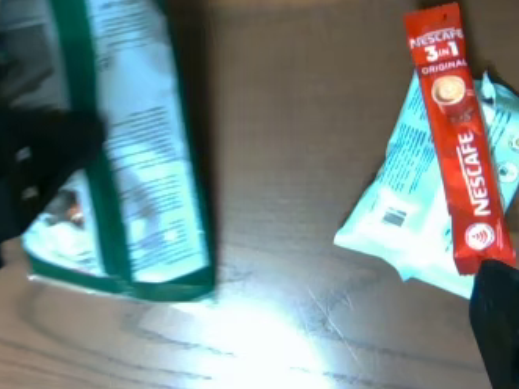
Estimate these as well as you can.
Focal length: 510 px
> distance gripper fingertips→the barcode located at <394, 215>? Tell me briefly.
Roughly 9.5 inches.
> How far forward is the red sachet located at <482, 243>, measured from the fingertips along where the gripper points? Tell me briefly.
6.1 inches from the fingertips.
> teleop check: sideways distance from claw to the red sachet? Tell me briefly.
6.0 inches right.
